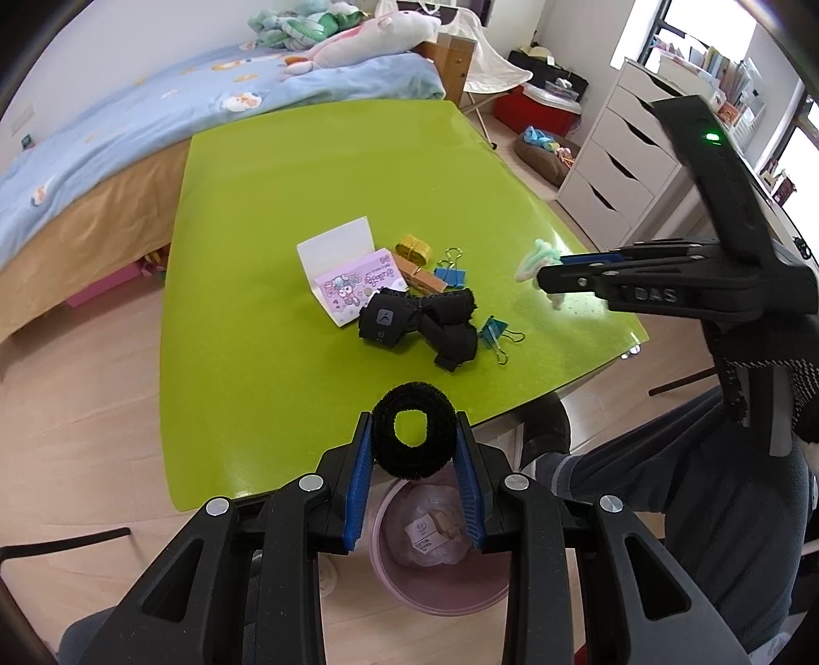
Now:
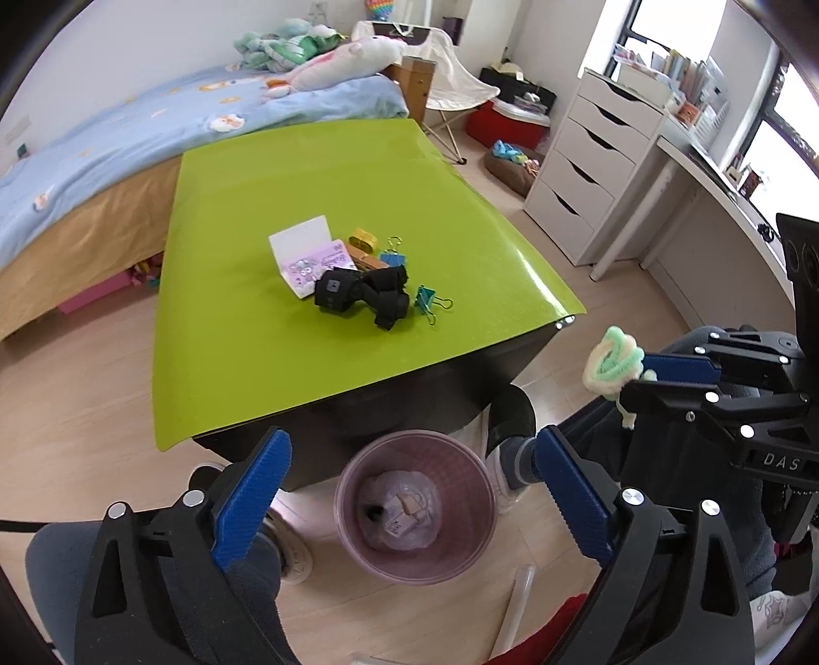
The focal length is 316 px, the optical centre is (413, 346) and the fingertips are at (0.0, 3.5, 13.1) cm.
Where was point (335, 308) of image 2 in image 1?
[385, 342]
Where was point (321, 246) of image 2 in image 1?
[364, 258]
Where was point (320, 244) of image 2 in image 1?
[362, 255]
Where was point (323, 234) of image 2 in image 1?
[365, 240]
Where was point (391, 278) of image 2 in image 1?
[459, 310]
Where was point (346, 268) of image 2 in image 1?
[396, 289]
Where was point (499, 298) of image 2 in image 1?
[570, 327]
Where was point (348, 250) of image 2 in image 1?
[396, 263]
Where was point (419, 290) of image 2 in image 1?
[489, 321]
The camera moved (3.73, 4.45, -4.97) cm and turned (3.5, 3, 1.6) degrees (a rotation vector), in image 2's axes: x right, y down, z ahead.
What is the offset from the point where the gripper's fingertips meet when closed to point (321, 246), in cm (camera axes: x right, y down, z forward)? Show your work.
Same point in image 1: (364, 258)
Lens distortion: too large to triangulate
Estimated depth ≈ 28.5 cm
Right of the camera ≈ -8.9 cm
Down from the camera ≈ -9.6 cm
Offset = (right, down, depth) − fingertips = (-8.9, -9.6, 28.5) − (0.0, 3.5, 13.1) = (-8.9, -13.1, 15.4) cm
Would closing now pinch that exact spot? no
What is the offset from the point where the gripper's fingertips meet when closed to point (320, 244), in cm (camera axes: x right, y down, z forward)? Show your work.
Same point in image 1: (362, 255)
Lens distortion: too large to triangulate
Estimated depth ≈ 29.6 cm
Right of the camera ≈ -9.4 cm
Down from the camera ≈ -10.2 cm
Offset = (right, down, depth) − fingertips = (-9.4, -10.2, 29.6) − (0.0, 3.5, 13.1) = (-9.4, -13.7, 16.5) cm
Would closing now pinch that exact spot? no
